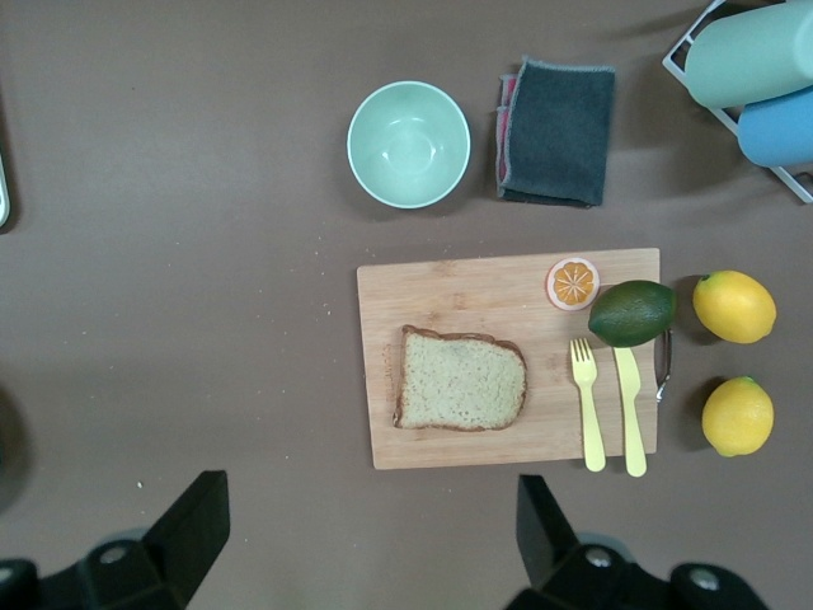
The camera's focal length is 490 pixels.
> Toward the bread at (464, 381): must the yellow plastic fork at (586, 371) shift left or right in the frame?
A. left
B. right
A.
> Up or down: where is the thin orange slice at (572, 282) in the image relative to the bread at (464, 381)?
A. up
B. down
A.
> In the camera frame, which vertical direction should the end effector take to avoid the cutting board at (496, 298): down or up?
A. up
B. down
B.
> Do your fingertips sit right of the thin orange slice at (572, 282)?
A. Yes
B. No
B.
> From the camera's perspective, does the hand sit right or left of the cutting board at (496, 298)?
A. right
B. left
B.
